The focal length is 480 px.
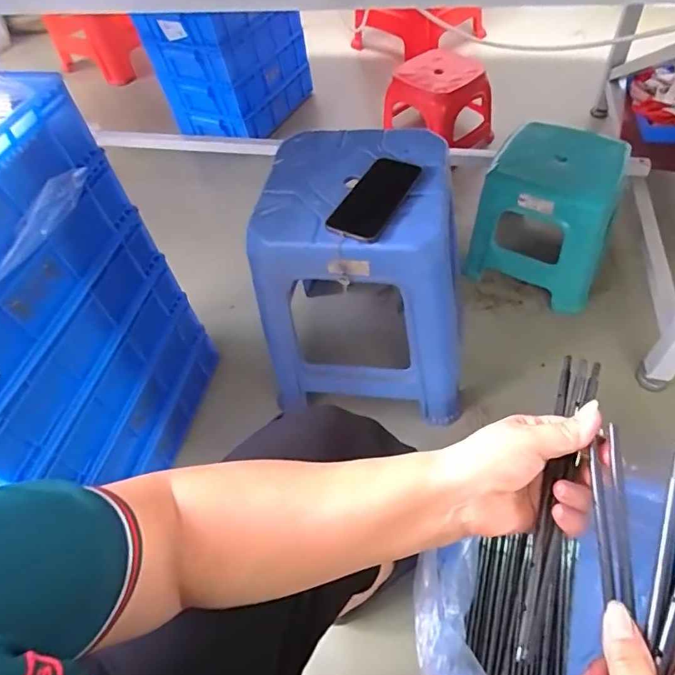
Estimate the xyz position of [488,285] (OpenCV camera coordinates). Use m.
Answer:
(0.353, -0.124, 1.087)

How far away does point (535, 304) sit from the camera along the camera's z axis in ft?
3.407

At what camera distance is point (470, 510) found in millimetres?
334

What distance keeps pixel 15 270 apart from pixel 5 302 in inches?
1.49

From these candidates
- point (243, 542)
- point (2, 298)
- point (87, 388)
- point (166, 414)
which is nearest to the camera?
point (243, 542)

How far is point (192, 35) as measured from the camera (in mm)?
1233

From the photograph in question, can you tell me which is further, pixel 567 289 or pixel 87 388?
pixel 567 289

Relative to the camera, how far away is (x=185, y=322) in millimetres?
930

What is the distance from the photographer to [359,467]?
0.364 metres

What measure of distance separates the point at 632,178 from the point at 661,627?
1019 millimetres

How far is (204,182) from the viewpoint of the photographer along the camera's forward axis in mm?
1387

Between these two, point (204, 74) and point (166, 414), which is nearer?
point (166, 414)

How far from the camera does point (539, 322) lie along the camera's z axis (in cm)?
102.7

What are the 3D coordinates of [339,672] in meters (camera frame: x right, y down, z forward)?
(0.007, 0.470, 0.741)

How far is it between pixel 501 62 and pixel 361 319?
96.7cm

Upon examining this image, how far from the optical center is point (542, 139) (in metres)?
0.903

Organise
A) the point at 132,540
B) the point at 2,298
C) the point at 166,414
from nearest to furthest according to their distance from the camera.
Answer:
the point at 132,540 < the point at 2,298 < the point at 166,414

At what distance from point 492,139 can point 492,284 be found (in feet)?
1.660

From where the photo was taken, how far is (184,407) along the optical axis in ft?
3.145

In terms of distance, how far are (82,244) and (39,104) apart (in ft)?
0.564

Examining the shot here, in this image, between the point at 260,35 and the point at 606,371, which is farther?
the point at 260,35

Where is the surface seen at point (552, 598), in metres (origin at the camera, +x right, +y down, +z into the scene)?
(0.323, 0.383, 0.740)

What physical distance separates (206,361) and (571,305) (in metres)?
0.765
